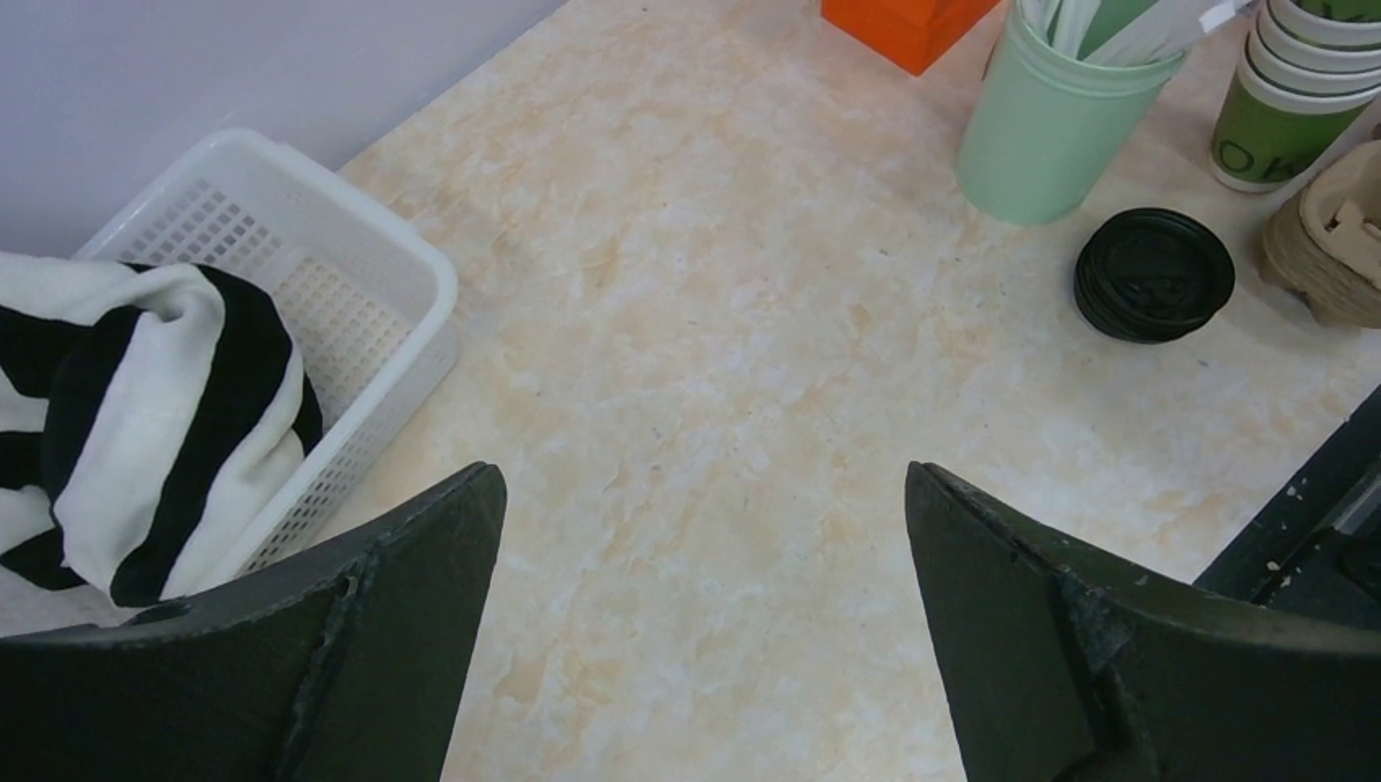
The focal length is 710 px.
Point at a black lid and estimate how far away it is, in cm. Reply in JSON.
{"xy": [1153, 272], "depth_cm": 48.3}
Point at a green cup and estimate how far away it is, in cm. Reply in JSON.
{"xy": [1282, 126], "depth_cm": 45.6}
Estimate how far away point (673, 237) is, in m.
0.57
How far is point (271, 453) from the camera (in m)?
0.45
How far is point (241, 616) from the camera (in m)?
0.07
